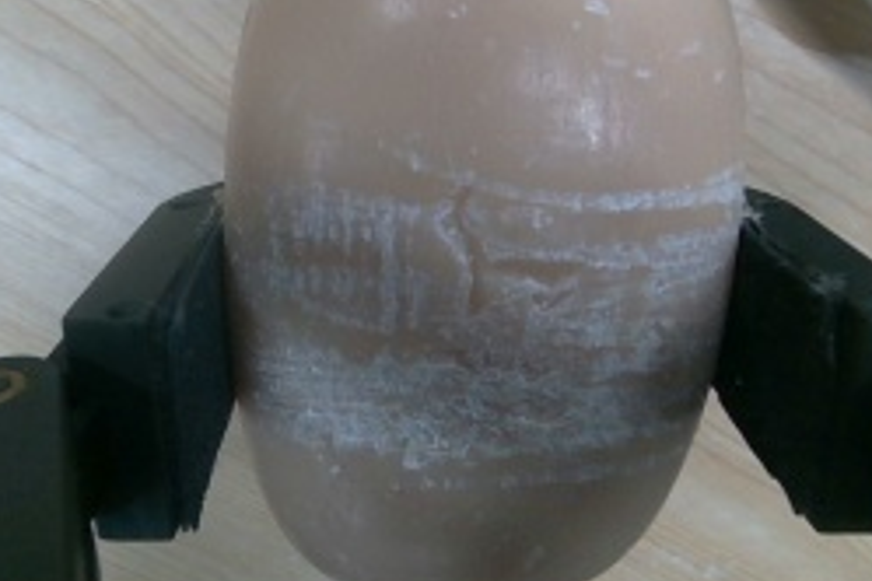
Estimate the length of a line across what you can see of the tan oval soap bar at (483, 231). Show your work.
Actual size ≈ 5.3 cm
Edges: (225, 231), (737, 231)
Apparent size = 737 - 225 = 512 px
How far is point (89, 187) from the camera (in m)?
0.128
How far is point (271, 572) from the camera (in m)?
0.163
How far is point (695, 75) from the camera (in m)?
0.072
